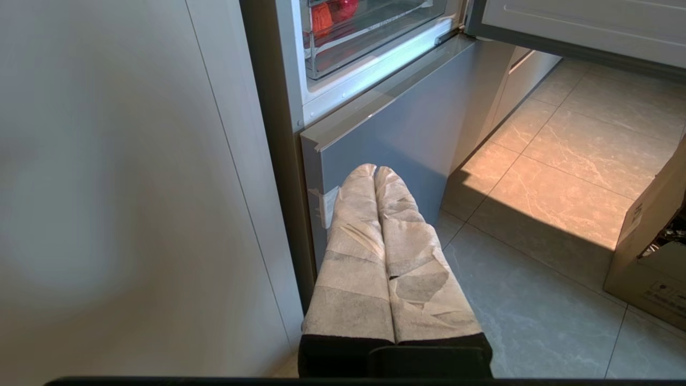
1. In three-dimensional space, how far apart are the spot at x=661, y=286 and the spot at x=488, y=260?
The real-world distance between the spot at x=661, y=286 and the spot at x=488, y=260 is approximately 50.8 centimeters.
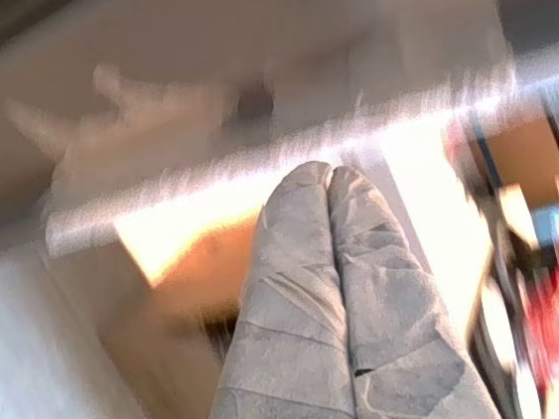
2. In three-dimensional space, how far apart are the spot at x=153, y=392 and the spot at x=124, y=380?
The real-world distance between the spot at x=153, y=392 and the spot at x=124, y=380 is approximately 7.8 centimeters.
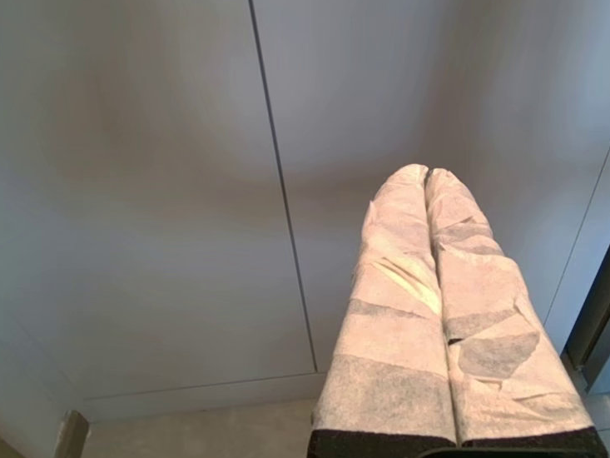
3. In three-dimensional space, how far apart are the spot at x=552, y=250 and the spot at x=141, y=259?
The real-world distance between the spot at x=552, y=250 and the spot at x=141, y=259 is approximately 65.7 centimeters.
